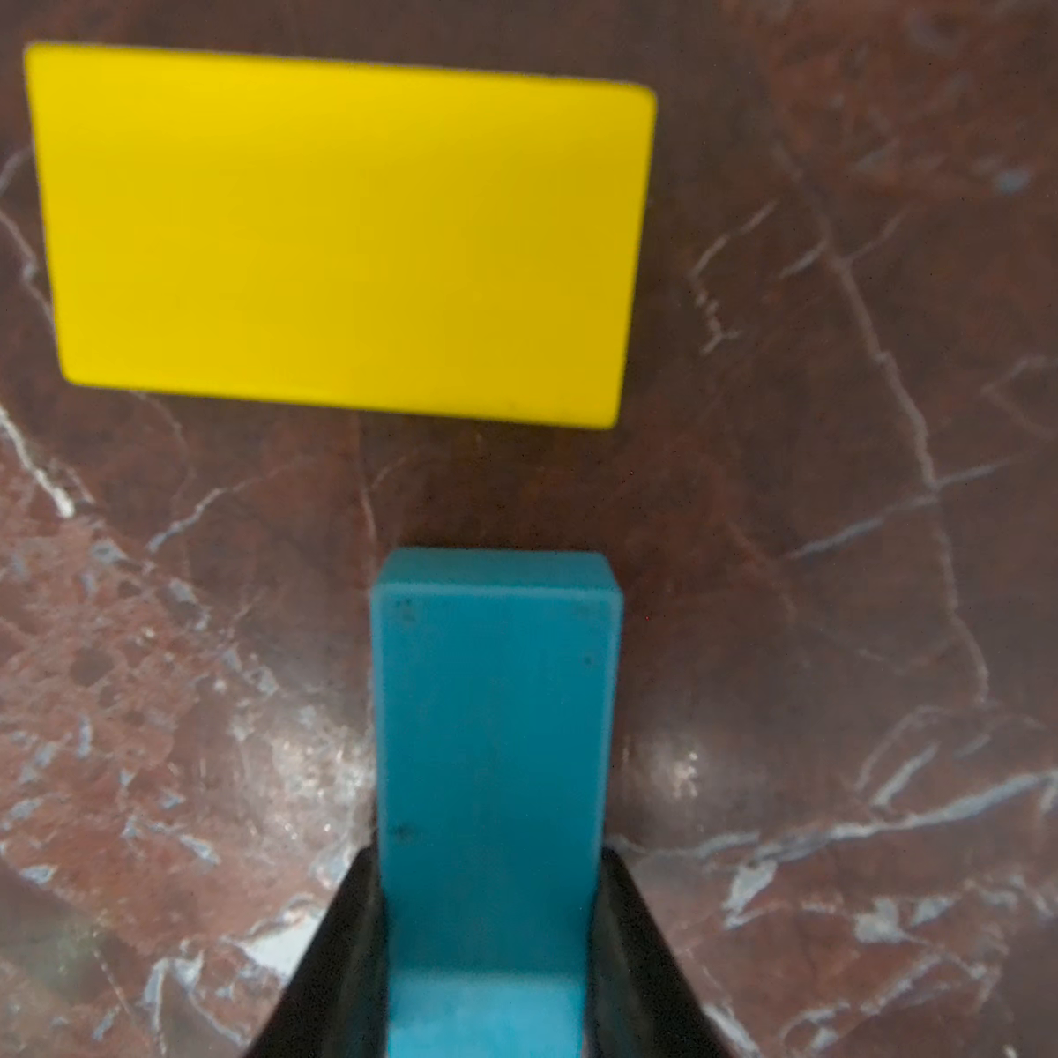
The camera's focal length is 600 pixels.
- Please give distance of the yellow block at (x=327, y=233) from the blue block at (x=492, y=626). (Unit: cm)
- ~4 cm
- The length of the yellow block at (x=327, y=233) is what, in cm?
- ~6 cm
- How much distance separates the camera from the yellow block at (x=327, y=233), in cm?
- ~6 cm
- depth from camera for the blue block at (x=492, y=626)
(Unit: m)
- ~0.07 m
